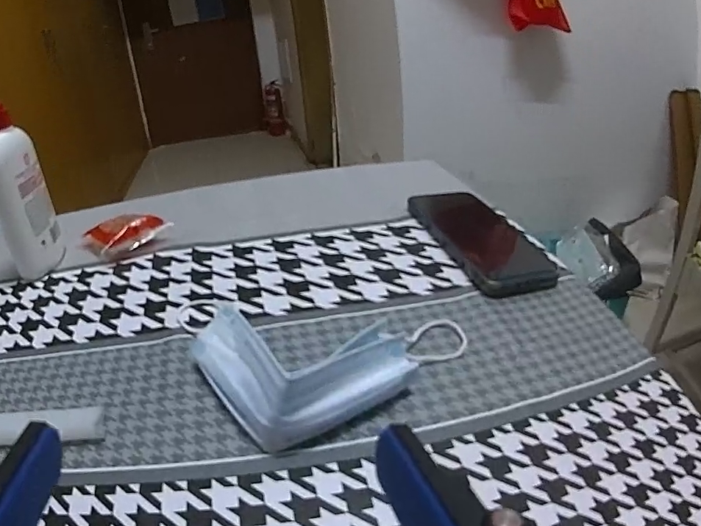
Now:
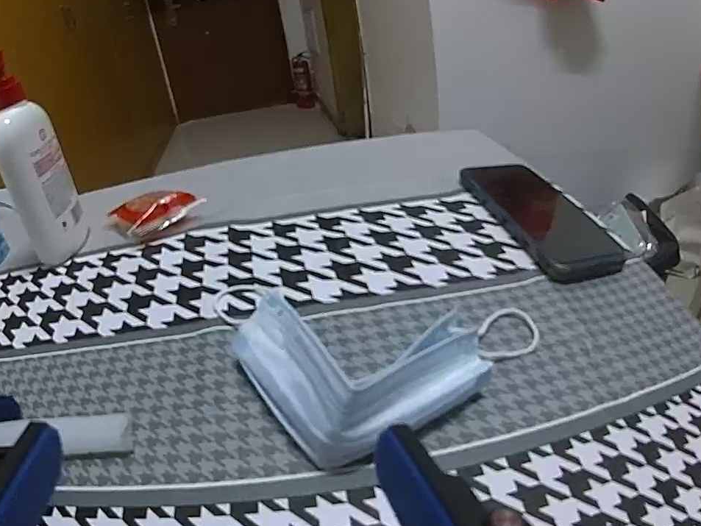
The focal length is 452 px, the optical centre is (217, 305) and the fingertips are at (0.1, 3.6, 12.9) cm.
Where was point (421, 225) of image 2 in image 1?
[368, 248]
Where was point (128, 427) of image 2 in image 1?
[100, 419]
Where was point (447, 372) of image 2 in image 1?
[375, 371]
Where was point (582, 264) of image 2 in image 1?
[512, 280]
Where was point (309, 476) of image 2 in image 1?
[256, 458]
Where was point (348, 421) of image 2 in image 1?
[285, 408]
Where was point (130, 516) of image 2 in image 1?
[101, 493]
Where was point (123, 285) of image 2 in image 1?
[96, 299]
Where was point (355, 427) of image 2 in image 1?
[292, 413]
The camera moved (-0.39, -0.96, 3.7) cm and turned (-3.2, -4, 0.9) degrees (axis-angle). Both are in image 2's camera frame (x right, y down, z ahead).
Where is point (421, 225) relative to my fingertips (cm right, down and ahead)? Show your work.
Match in image 1: (368, 248)
Lens distortion: too large to triangulate
Depth ≈ 31.3 cm
Right of the camera ≈ 15.5 cm
Down from the camera ≈ -6.1 cm
From the fingertips = (right, down, depth) − fingertips = (15.5, -6.1, 31.3) − (0.1, 3.6, 12.9) = (15.4, -9.7, 18.4) cm
Between the fingers? no
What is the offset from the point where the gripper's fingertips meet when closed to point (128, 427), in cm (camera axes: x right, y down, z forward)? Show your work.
Match in image 1: (100, 419)
Lens distortion: small
Without the rotation = (100, 419) rotated by (3.2, 4, -0.9) degrees = (136, 392)
Parallax in y = 392 − 427 = -35 px
Pixels from centre = 392 − 305 = 87 px
Depth = (focal length × move down − pixels from centre × move ahead) / parallax = (452 × (-0.96) − 87 × 3.7) / (-35) = (-433.92 − 321.9) / (-35) = -755.82 / (-35) = 21.6 cm
Right of the camera ≈ -4.4 cm
Down from the camera ≈ 6.1 cm
From the fingertips = (right, down, depth) − fingertips = (-4.4, 6.1, 21.6) − (0.1, 3.6, 12.9) = (-4.5, 2.5, 8.7) cm
Between the fingers? no
